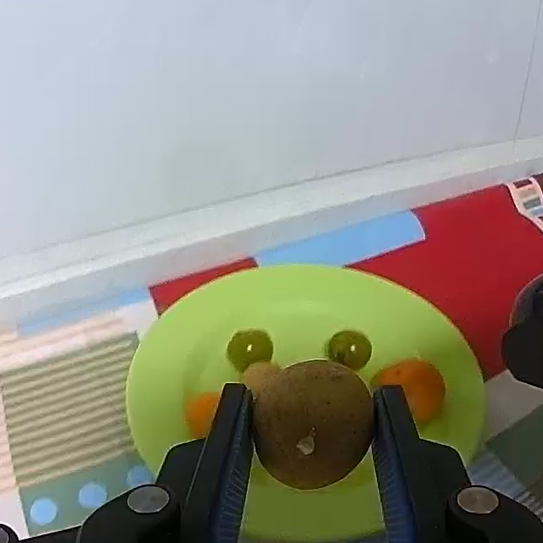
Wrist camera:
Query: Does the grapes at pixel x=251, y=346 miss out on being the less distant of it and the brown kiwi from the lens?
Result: yes
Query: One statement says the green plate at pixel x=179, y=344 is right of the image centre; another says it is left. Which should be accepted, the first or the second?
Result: the second
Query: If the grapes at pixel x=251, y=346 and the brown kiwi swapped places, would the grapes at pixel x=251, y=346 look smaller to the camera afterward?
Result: no
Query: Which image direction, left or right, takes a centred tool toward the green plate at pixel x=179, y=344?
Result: left
